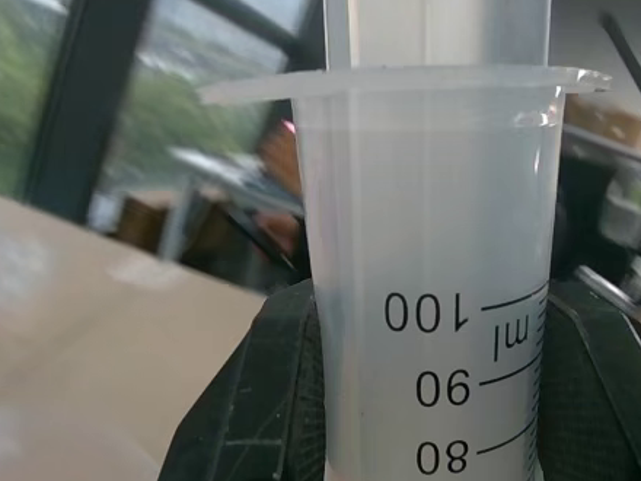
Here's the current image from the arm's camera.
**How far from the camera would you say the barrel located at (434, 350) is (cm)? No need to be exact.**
7 centimeters

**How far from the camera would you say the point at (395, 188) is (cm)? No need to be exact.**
7 centimeters

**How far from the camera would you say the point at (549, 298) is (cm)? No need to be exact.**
8 centimeters

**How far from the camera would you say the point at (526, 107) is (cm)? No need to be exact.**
7 centimeters

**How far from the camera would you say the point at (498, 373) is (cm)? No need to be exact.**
8 centimeters

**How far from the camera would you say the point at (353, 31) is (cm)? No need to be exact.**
8 centimeters

